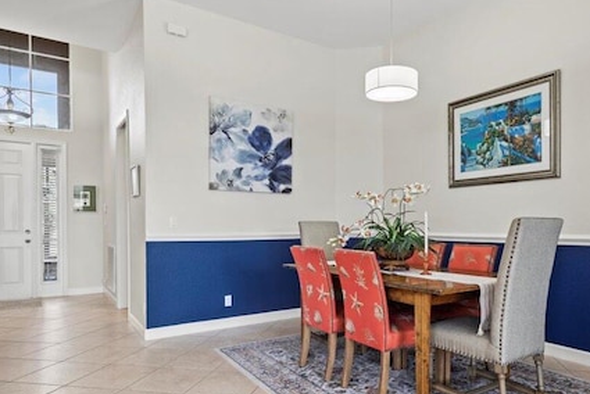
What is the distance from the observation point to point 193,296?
405 cm

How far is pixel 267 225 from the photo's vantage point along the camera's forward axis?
454 centimetres

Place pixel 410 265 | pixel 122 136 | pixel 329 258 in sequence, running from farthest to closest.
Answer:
pixel 122 136, pixel 329 258, pixel 410 265

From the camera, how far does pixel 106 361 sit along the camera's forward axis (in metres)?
3.21

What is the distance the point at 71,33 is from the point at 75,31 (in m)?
0.12

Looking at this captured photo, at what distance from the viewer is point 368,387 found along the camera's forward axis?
249 centimetres

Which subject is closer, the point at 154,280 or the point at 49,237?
the point at 154,280

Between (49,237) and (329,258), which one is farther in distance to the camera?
(49,237)

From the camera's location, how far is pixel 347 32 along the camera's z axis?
15.3 ft

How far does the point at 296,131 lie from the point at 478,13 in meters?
2.16

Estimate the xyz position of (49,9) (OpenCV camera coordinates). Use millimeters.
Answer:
(-2338, -1786, 4393)

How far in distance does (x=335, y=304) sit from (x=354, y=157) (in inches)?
105

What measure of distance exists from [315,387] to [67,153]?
5.38m

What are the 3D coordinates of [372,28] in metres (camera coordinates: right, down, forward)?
(0.86, -1.80, 4.55)

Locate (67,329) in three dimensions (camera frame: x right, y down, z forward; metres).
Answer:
(-2.23, 1.33, 4.20)

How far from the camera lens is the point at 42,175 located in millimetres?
6174

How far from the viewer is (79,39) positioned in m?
5.09

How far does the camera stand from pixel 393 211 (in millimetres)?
4679

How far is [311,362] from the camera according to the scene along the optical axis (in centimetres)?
301

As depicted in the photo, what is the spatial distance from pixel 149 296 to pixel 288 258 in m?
1.49

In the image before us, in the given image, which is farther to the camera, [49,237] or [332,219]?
[49,237]

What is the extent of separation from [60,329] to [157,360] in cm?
159

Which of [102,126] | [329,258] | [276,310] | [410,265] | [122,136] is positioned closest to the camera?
[410,265]
